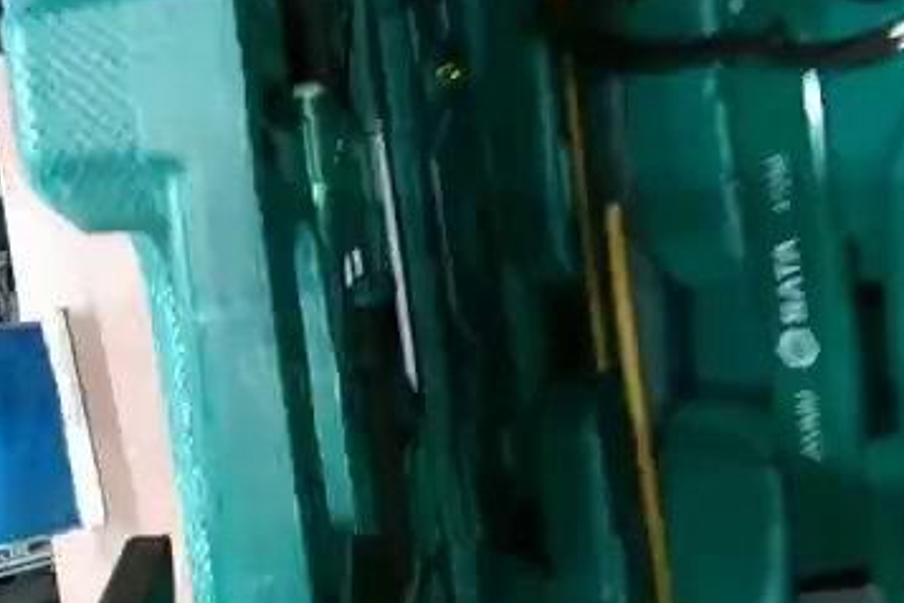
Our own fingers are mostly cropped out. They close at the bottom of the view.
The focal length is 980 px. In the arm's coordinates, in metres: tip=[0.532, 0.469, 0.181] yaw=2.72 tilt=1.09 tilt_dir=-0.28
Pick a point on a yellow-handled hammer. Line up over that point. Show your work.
Yellow-handled hammer: at (619, 234)
Where the gripper would land: (849, 398)
Gap right in the image: about -0.074 m
Gap up in the image: about 0.023 m
Image right, in the arm's axes = (cos(yaw), sin(yaw)) = (cos(2.72), sin(2.72)) = (-0.912, 0.409)
Image up, in the arm's axes = (-sin(yaw), cos(yaw)) = (-0.409, -0.912)
Move = gap right * image right + gap up * image up = -0.074 * (-0.912, 0.409) + 0.023 * (-0.409, -0.912) = (0.058, -0.051) m
New position = tip + move = (0.532, 0.469) + (0.058, -0.051) = (0.590, 0.418) m
Length of the move = sqrt(0.058^2 + (-0.051)^2) = 0.077 m
Lined up to begin with (within 0.02 m)? 0.077 >= 0.02, so no
